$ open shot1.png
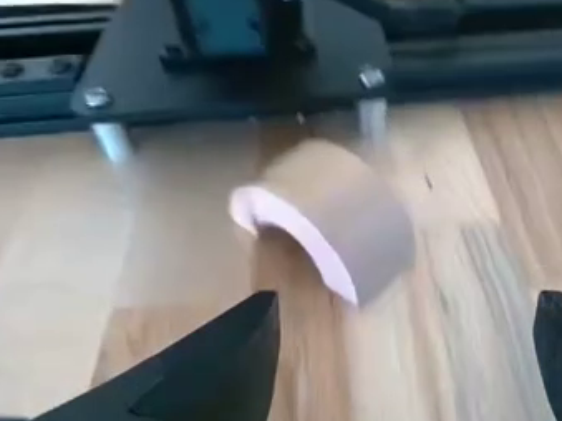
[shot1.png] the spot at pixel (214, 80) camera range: 23 cm
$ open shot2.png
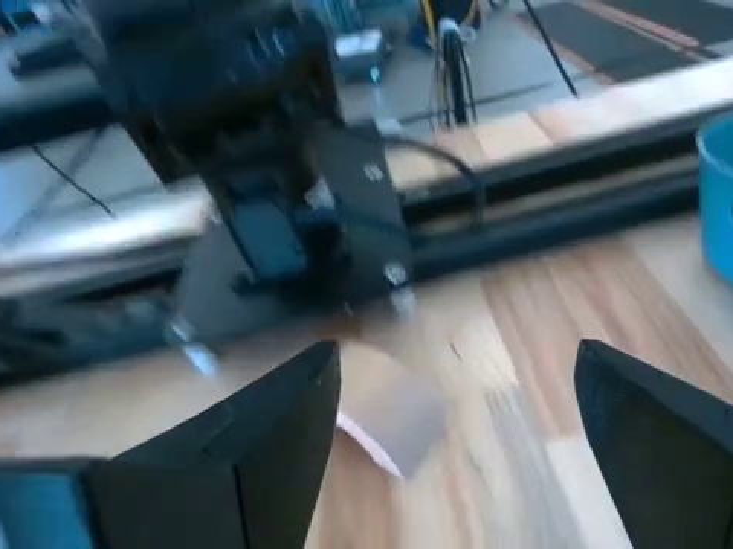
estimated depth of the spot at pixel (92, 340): 27 cm
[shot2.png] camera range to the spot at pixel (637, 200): 24 cm
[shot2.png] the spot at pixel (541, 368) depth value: 19 cm
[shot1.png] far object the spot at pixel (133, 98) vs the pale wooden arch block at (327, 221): the spot at pixel (133, 98)
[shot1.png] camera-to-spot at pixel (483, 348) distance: 14 cm
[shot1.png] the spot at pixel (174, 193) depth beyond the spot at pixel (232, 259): 3 cm
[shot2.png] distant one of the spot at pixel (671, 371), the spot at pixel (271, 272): the spot at pixel (271, 272)
